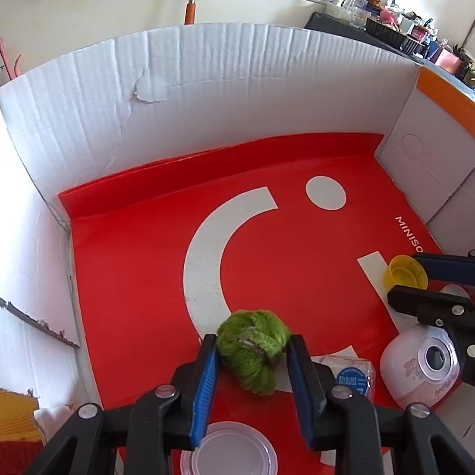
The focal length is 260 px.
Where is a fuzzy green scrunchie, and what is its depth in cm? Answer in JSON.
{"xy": [254, 350], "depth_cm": 10.7}
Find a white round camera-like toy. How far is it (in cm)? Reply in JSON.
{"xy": [422, 369], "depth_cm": 10.8}
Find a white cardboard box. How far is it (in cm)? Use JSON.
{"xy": [185, 84], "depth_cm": 10.9}
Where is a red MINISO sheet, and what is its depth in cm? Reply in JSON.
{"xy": [150, 278], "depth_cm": 13.9}
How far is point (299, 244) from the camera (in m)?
0.163
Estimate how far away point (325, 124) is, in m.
0.169
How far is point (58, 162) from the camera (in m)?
0.105
